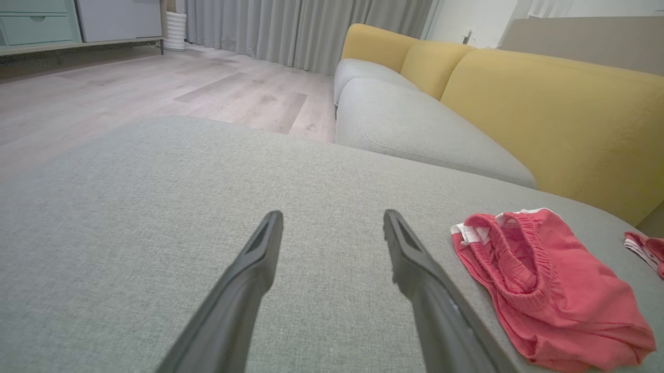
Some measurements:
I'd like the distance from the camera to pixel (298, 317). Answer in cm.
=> 18.7
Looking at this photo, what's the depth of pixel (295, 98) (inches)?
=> 83.2
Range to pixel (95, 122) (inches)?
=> 43.1
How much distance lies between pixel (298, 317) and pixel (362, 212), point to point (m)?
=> 0.144
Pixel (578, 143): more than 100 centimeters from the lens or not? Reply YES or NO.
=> NO.
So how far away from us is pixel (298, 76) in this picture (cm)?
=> 294.8
